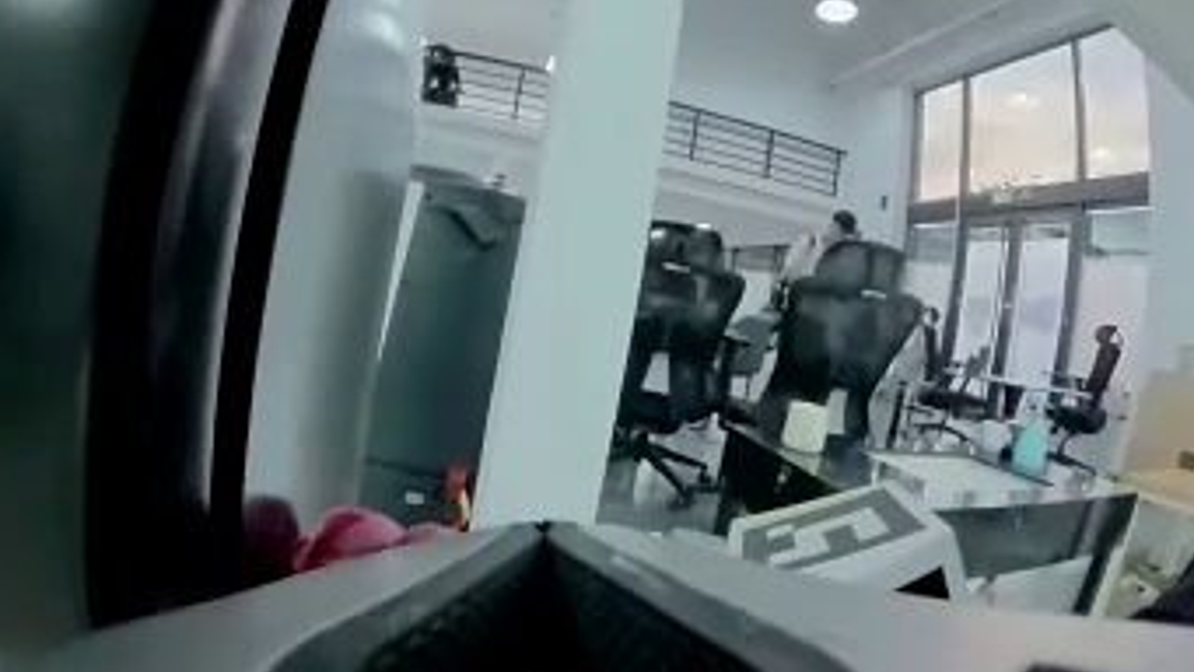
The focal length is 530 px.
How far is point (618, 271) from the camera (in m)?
0.951
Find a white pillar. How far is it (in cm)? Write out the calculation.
Location: (572, 309)
Opposite edges: (547, 119), (660, 139)
Size in the image = √((660 − 547)² + (139 − 119)²) = 115 px
Real size ≈ 21.4 cm
Depth = focal length × real size / size in the image = 530 × 21.4 / 115 = 98.6 cm
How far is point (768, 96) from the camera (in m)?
6.996
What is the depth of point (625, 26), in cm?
94.2
